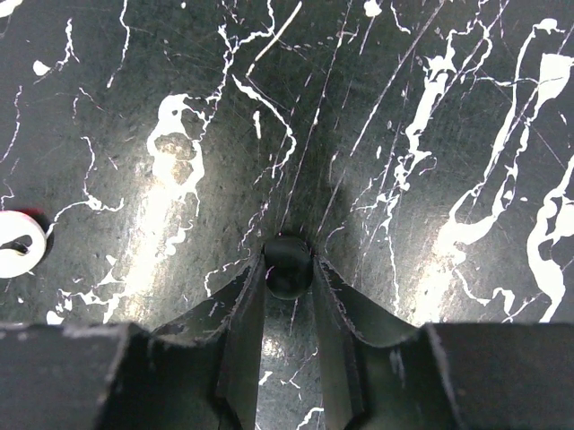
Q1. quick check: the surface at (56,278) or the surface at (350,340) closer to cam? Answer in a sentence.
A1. I'd say the surface at (350,340).

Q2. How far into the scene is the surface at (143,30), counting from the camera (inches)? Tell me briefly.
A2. Roughly 5.5 inches from the viewpoint.

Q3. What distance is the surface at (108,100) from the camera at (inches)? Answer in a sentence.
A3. That's 5.7 inches.

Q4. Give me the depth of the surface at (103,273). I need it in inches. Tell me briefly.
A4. 6.1 inches, roughly.

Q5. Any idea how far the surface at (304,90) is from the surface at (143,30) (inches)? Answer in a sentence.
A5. I'd say 2.7 inches.

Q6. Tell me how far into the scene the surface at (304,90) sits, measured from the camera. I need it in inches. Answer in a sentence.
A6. I'd say 5.7 inches.

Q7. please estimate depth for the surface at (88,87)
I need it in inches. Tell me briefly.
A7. Close to 5.6 inches.

